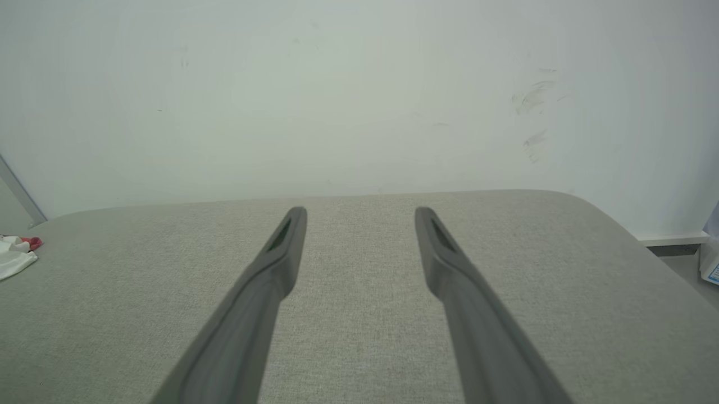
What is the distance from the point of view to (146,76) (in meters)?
0.60

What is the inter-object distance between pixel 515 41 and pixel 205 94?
65.8cm

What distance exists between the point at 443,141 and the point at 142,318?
59.7 cm

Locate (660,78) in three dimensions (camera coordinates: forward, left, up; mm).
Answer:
(515, -608, 242)

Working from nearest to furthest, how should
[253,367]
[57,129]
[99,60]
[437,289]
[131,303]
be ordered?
[253,367]
[437,289]
[131,303]
[99,60]
[57,129]

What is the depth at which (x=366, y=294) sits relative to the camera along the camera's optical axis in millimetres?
285

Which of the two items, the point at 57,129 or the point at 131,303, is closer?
the point at 131,303

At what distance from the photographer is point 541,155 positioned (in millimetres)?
614

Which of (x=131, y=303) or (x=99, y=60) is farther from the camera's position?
(x=99, y=60)

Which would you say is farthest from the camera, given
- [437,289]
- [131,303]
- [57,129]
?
[57,129]

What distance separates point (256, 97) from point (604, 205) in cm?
87.3

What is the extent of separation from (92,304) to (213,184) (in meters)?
0.45

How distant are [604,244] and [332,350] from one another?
0.35 m

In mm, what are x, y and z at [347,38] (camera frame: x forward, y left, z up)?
(538, 21, 316)

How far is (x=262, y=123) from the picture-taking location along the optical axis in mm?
631

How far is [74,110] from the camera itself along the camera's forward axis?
65.9 centimetres

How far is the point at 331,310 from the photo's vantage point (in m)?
0.27

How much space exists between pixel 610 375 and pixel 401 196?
0.34 m

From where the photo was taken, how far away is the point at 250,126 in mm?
638

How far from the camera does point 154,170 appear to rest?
721mm

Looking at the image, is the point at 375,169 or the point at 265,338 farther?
the point at 375,169

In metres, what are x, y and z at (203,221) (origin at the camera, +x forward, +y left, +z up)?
(0.457, 0.261, -0.039)

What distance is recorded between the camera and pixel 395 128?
24.13 inches
